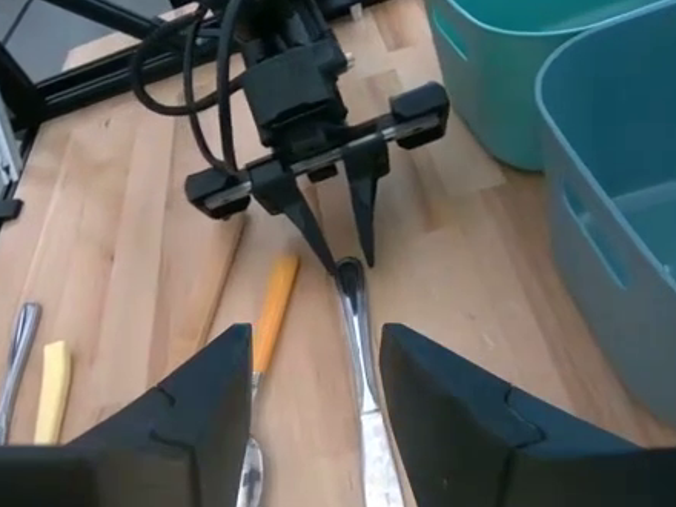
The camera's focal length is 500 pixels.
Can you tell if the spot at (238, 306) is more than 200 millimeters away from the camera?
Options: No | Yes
Yes

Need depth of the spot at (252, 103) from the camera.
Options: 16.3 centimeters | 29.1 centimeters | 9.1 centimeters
29.1 centimeters

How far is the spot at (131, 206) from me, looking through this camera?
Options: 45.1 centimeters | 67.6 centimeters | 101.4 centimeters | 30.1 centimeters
45.1 centimeters

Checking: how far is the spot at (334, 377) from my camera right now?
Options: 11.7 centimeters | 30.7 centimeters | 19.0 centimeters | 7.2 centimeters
30.7 centimeters

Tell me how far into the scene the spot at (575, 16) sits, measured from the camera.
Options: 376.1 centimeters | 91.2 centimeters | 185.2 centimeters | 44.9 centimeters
44.9 centimeters

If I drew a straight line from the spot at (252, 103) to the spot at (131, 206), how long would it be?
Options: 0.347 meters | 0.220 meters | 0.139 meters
0.220 meters

